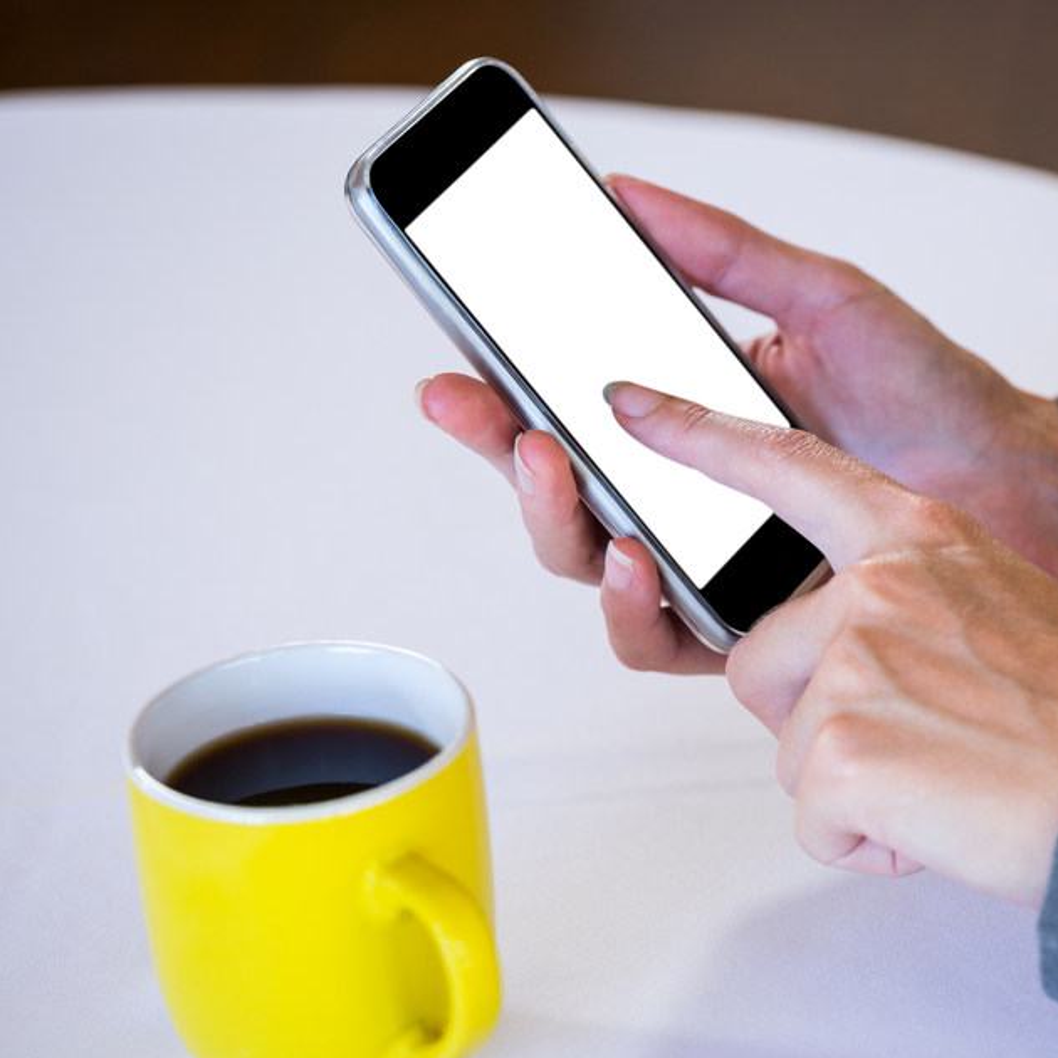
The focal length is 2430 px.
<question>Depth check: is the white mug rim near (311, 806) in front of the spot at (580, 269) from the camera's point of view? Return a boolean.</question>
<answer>True</answer>
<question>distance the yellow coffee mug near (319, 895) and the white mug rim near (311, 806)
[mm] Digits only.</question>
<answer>19</answer>
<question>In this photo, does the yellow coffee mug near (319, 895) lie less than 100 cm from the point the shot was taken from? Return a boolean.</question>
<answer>True</answer>
